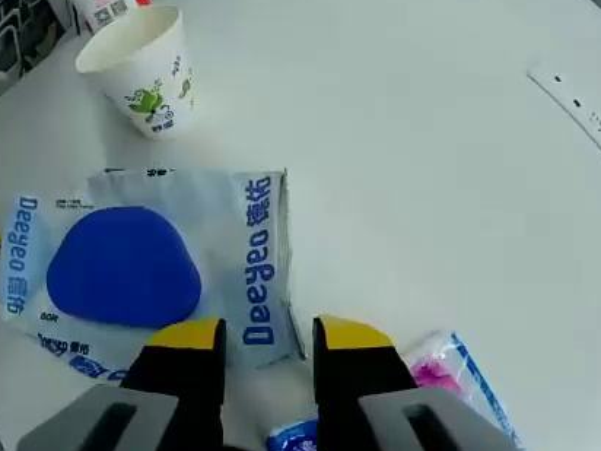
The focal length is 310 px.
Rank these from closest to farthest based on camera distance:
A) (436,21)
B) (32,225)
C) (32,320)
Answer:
(32,320) → (32,225) → (436,21)

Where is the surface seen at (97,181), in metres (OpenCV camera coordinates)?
(-0.137, -0.026, 0.173)

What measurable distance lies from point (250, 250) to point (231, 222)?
0.023 metres

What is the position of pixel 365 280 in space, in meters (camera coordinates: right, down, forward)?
(0.034, 0.029, 0.156)

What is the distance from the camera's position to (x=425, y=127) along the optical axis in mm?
192

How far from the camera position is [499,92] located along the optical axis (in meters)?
0.202

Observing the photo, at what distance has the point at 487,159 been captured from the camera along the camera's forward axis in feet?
0.588

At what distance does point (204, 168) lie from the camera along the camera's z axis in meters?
0.188

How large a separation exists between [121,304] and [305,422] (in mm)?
114

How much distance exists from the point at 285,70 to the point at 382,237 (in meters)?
0.150

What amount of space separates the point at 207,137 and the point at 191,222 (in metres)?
0.067

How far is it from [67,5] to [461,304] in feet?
6.229

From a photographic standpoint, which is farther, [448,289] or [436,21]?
[436,21]

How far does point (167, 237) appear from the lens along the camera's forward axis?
6.26 inches

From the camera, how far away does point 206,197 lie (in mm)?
168

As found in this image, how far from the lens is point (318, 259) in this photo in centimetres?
16.2

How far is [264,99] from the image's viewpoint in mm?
208

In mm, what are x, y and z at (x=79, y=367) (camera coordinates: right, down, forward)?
(-127, 93, 136)

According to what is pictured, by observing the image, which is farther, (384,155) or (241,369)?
(384,155)

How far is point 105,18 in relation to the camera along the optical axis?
0.471ft

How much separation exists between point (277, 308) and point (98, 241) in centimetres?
11.9

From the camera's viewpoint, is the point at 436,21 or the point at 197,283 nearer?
the point at 197,283

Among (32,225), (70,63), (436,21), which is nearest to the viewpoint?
(32,225)
